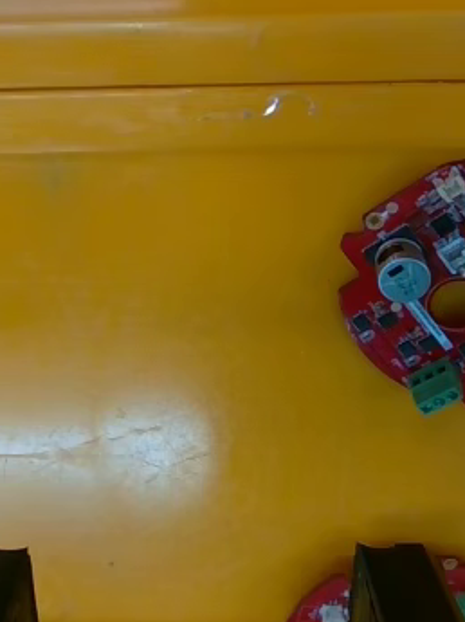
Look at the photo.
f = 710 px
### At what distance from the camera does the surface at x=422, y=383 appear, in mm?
255 millimeters

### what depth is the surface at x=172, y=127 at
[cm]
16.0 centimeters

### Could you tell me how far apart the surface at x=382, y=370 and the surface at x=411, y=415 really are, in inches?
1.0 inches

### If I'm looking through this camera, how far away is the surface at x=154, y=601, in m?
0.318 meters

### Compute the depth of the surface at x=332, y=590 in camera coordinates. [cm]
29.8 centimeters

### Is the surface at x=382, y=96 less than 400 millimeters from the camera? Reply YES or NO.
YES

